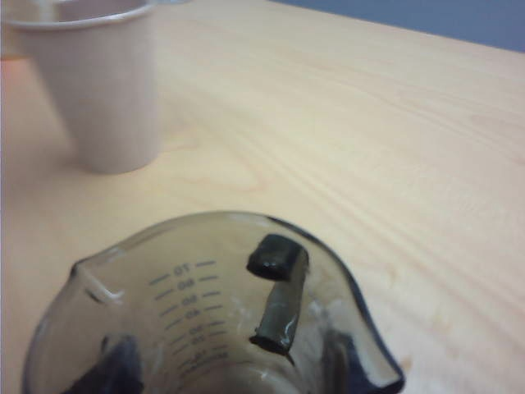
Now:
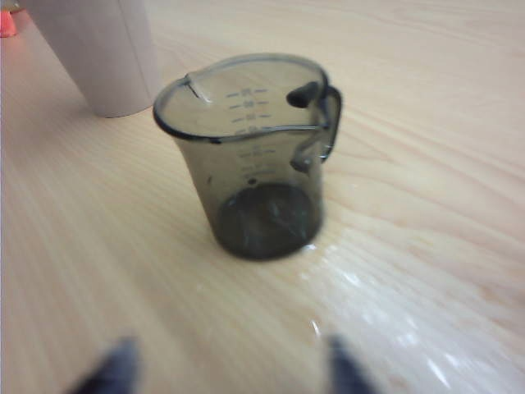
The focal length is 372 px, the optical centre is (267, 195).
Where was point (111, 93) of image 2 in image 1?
[104, 153]
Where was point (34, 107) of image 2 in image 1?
[19, 150]
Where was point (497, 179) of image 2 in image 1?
[506, 313]
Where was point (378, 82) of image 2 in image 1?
[382, 173]
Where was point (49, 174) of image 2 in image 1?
[21, 237]
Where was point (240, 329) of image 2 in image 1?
out of view
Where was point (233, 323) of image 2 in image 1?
out of view
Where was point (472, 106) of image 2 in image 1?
[478, 216]
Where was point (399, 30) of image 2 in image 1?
[404, 117]
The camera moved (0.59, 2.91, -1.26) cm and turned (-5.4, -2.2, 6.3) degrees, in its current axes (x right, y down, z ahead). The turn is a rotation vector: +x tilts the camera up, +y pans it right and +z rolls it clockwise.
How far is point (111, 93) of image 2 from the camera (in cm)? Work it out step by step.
Match in image 1: (104, 153)
Lens distortion: small
Corrected for the turn = (104, 153) rotated by (5.4, 2.2, -6.3) degrees = (113, 135)
Disparity in y = 135 - 93 = 42 px
Pixels from centre = 135 - 195 = -60 px
Depth = (focal length * move down - pixels from centre * move ahead) / disparity = (372 * 2.91 - (-60) * (-1.26)) / 42 = (1082.52 - 75.6) / 42 = 1006.92 / 42 = 24.0 cm
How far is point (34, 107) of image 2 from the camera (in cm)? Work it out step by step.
Match in image 1: (19, 150)
Lens distortion: small
Corrected for the turn = (19, 150) rotated by (5.4, 2.2, -6.3) degrees = (31, 142)
Disparity in y = 142 - 107 = 35 px
Pixels from centre = 142 - 195 = -53 px
Depth = (focal length * move down - pixels from centre * move ahead) / disparity = (372 * 2.91 - (-53) * (-1.26)) / 35 = (1082.52 - 66.78) / 35 = 1015.74 / 35 = 29.0 cm
